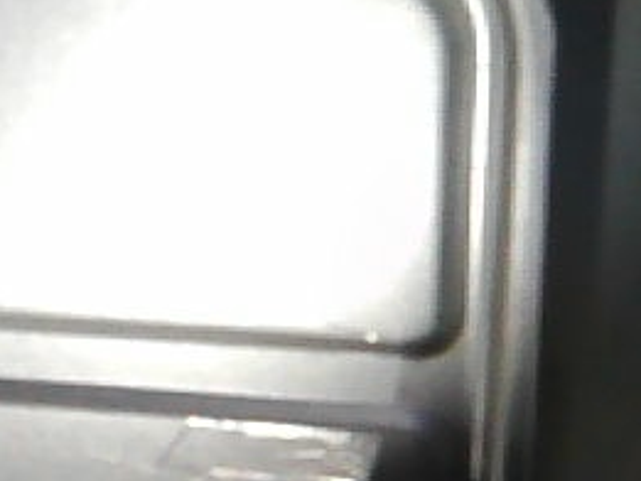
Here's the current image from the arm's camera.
<question>Distance of the spot at pixel (146, 263) from the lens? Use a full sentence.</question>
<answer>The spot at pixel (146, 263) lies at roughly 124 mm from the camera.</answer>
<question>What is the distance between the camera and the spot at pixel (15, 325)? Use a full sentence.</question>
<answer>The spot at pixel (15, 325) is at a depth of 129 mm.</answer>
<question>What is the depth value of the spot at pixel (246, 47)? Use a full sentence.</question>
<answer>In camera coordinates, the spot at pixel (246, 47) has a depth of 116 mm.</answer>
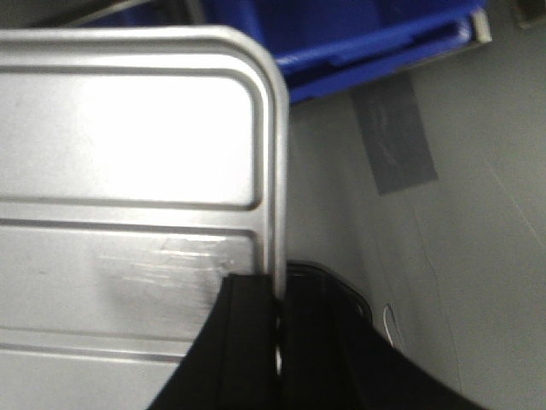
<question>Distance of the spot at pixel (397, 375) from the lens? Use a full sentence.</question>
<answer>The spot at pixel (397, 375) lies at roughly 69 mm from the camera.</answer>
<question>What is the distance between the camera and the spot at pixel (138, 69)? Use a full sentence.</question>
<answer>The spot at pixel (138, 69) is at a depth of 121 mm.</answer>
<question>What is the depth value of the spot at pixel (479, 144)? Use a full sentence.</question>
<answer>In camera coordinates, the spot at pixel (479, 144) has a depth of 926 mm.</answer>
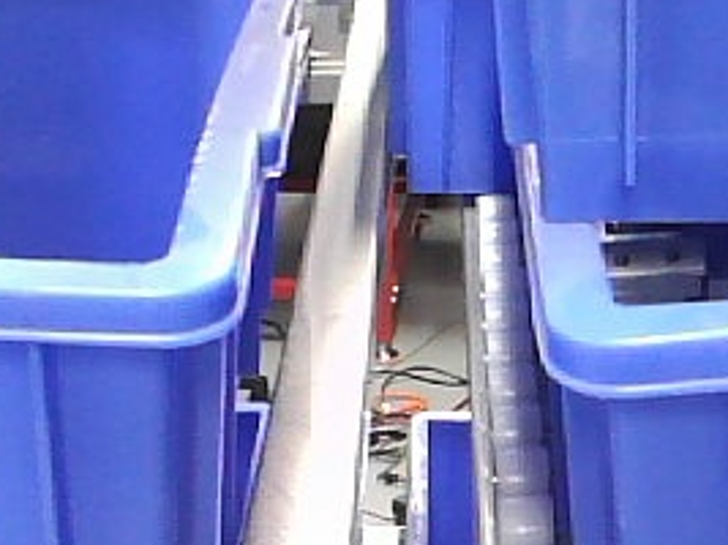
<question>Distance of the spot at pixel (214, 222) from the lens? Use a full sentence.</question>
<answer>The spot at pixel (214, 222) lies at roughly 345 mm from the camera.</answer>
<question>What is the distance between the camera and the spot at pixel (216, 148)? Use a full sentence.</question>
<answer>The spot at pixel (216, 148) is at a depth of 382 mm.</answer>
<question>What is the depth value of the spot at pixel (530, 382)? Use a full sentence.</question>
<answer>In camera coordinates, the spot at pixel (530, 382) has a depth of 655 mm.</answer>
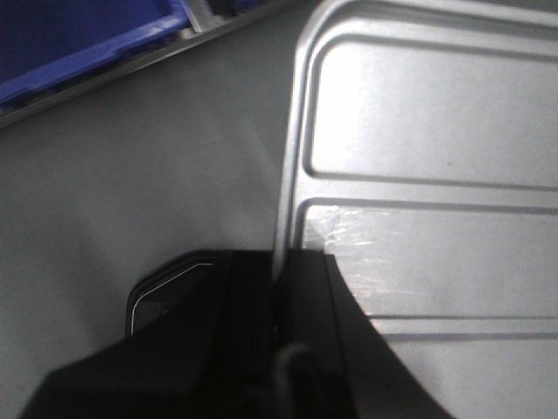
<question>Distance of the spot at pixel (493, 35) from the lens? Use a full sentence.</question>
<answer>The spot at pixel (493, 35) lies at roughly 136 mm from the camera.</answer>
<question>What is the distance between the camera and the spot at pixel (88, 282)? Use a full sentence.</question>
<answer>The spot at pixel (88, 282) is at a depth of 958 mm.</answer>
<question>What is the depth value of the spot at pixel (43, 335)? Use a full sentence.</question>
<answer>In camera coordinates, the spot at pixel (43, 335) has a depth of 1002 mm.</answer>
